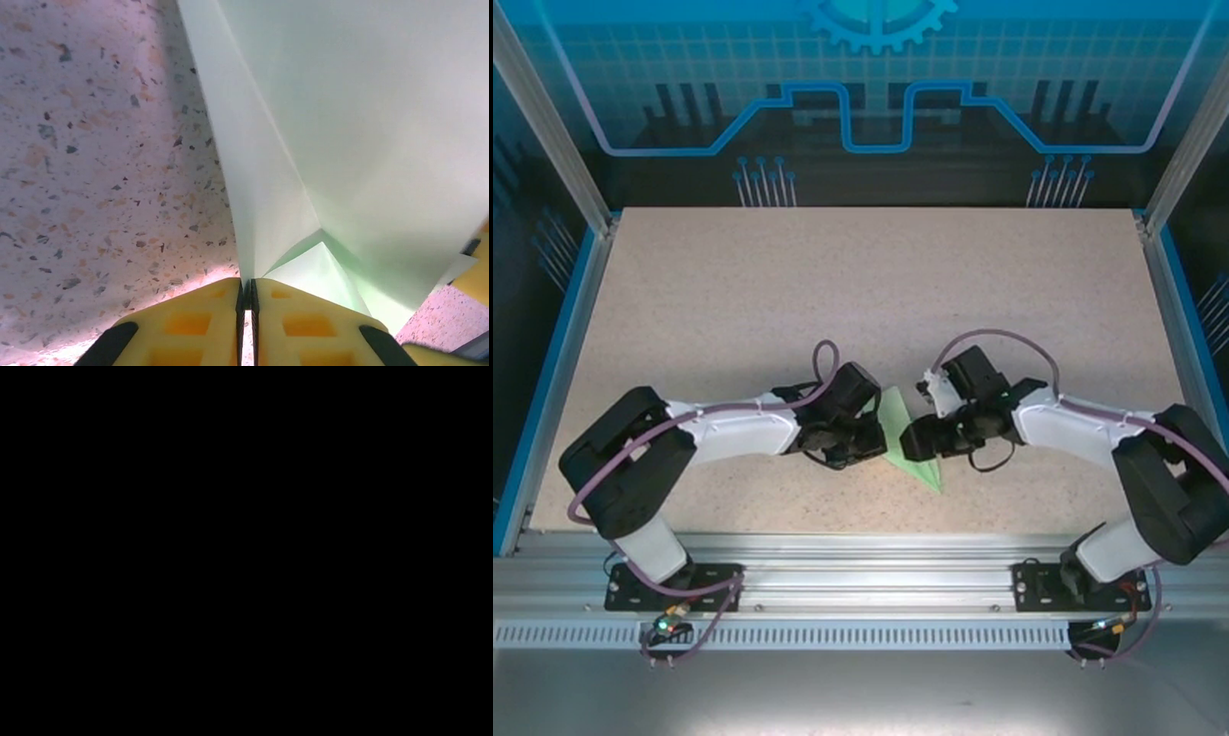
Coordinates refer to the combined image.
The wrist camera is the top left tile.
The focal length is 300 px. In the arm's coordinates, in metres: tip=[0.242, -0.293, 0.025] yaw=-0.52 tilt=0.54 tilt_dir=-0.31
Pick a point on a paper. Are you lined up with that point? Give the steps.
Paper: pixel (351, 114)
Spot straight below the gripper: (227, 266)
Gap right in the picture ≈ 0.051 m
Gap up in the picture ≈ 0.049 m
Picture right, in the arm's axes = (cos(yaw), sin(yaw)) = (cos(-0.52), sin(-0.52)) = (0.868, -0.497)
Picture up, in the arm's axes = (-sin(yaw), cos(yaw)) = (0.497, 0.868)
Move = gap right × picture right + gap up × picture up = 0.051 × (0.868, -0.497) + 0.049 × (0.497, 0.868) = (0.069, 0.017) m
Goal = tip + move = (0.242, -0.293) + (0.069, 0.017) = (0.311, -0.276) m
Length of the move = √(0.069² + 0.017²) = 0.071 m
Lined up (within 0.02 m)? 0.071 ≥ 0.02, so no
